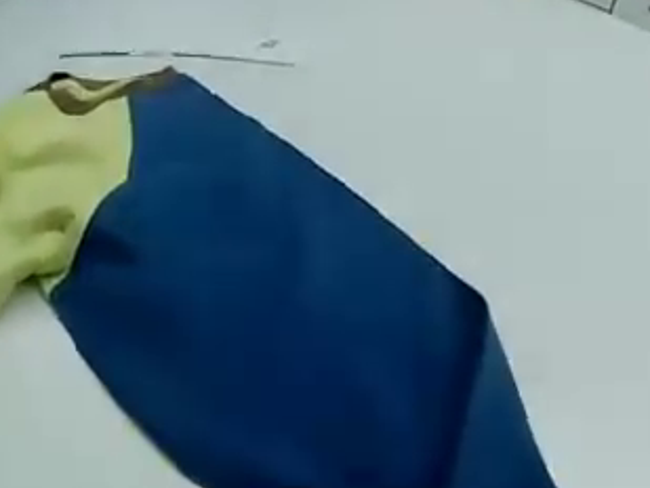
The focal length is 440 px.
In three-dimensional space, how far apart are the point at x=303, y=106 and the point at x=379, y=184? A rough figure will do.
Approximately 9 cm.
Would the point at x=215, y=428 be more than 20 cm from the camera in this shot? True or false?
false
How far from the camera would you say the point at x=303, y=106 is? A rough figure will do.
About 27 cm from the camera.
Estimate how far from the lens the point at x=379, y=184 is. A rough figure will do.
22 cm from the camera.
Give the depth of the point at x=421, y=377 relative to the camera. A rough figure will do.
Looks like 14 cm.
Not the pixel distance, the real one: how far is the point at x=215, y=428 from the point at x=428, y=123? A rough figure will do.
Best guess: 21 cm.
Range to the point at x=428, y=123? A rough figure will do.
It's roughly 26 cm from the lens.
